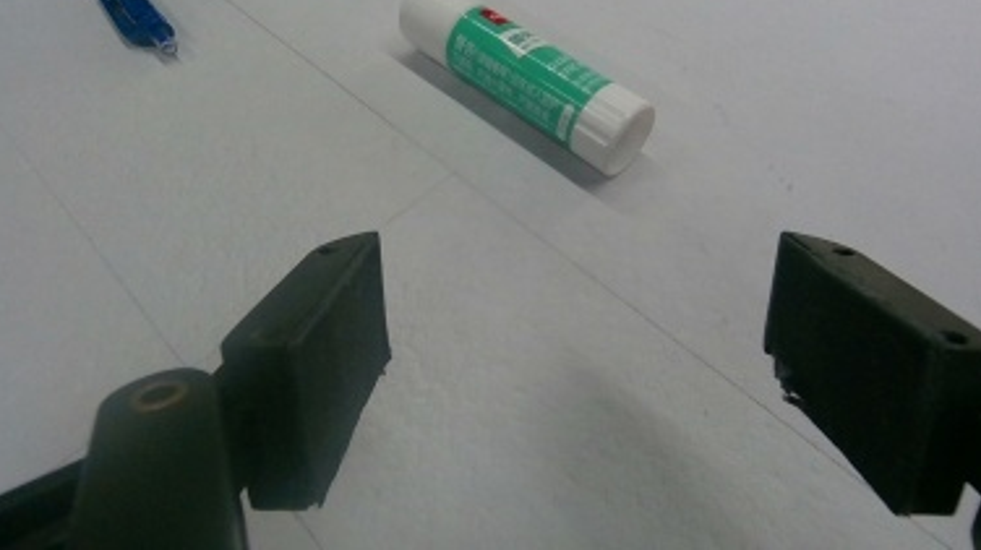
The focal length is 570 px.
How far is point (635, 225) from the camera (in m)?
0.175
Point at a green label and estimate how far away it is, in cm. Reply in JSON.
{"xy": [504, 61], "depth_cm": 18.2}
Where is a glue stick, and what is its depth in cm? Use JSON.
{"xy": [575, 105], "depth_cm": 17.1}
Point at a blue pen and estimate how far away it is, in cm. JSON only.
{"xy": [144, 27], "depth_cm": 21.2}
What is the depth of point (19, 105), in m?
0.198
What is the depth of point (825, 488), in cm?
13.2
